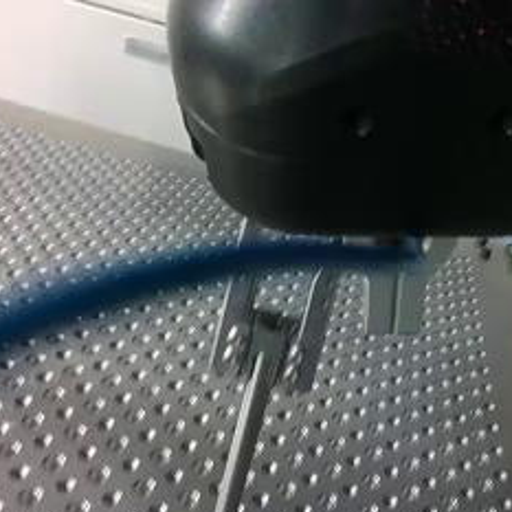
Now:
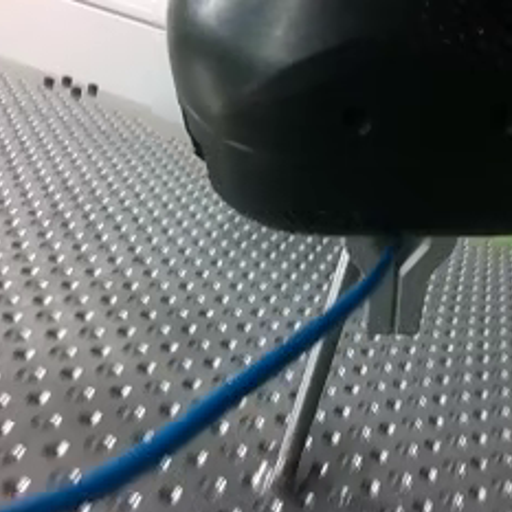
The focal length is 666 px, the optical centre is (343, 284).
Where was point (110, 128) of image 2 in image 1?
[9, 150]
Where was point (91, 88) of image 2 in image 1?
out of view
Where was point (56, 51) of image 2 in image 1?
out of view
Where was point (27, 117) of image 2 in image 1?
out of view
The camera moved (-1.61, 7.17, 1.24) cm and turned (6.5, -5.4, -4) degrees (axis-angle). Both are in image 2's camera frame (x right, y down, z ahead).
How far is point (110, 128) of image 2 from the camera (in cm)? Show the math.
Same point in image 1: (9, 150)
Lens distortion: small
Corrected for the turn = (9, 150) rotated by (-6.5, 5.4, 4) degrees = (96, 212)
Parallax in y = 212 - 128 = 84 px
Pixels from centre = 212 - 284 = -72 px
Depth = (focal length × move down - pixels from centre × move ahead) / parallax = (666 × 7.17 - (-72) × 1.24) / 84 = (4775.22 - (-89.28)) / 84 = 4864.5 / 84 = 57.9 cm
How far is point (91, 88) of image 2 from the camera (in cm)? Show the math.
Same point in image 1: out of view, so can't triangulate
Depth by eye ≈ 67.1 cm
